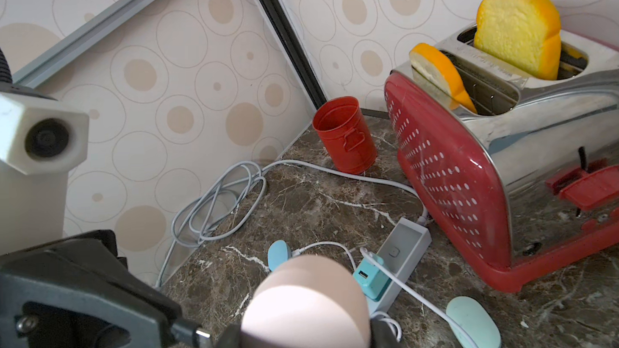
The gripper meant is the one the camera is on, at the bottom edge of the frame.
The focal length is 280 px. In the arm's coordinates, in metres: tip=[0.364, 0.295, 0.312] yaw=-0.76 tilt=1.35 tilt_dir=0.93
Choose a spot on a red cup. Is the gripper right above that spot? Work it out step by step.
Red cup: pixel (348, 127)
Spot straight below the gripper: (307, 338)
Error right in the image ≈ -0.013 m (as if seen from straight overhead; perspective puts the point's pixel right of the landing spot)
Error up in the image ≈ 0.396 m
Image right, in the arm's axes = (cos(yaw), sin(yaw)) = (cos(-0.76), sin(-0.76)) = (0.725, -0.689)
Image up, in the arm's axes = (-sin(yaw), cos(yaw)) = (0.689, 0.725)
Move = error right × image right + error up × image up = -0.013 × (0.725, -0.689) + 0.396 × (0.689, 0.725) = (0.263, 0.296) m
Target = tip + move = (0.364, 0.295) + (0.263, 0.296) = (0.627, 0.591) m
Distance to move = √(0.263² + 0.296²) = 0.396 m
Lined up (within 0.02 m)? 0.396 ≥ 0.02, so no
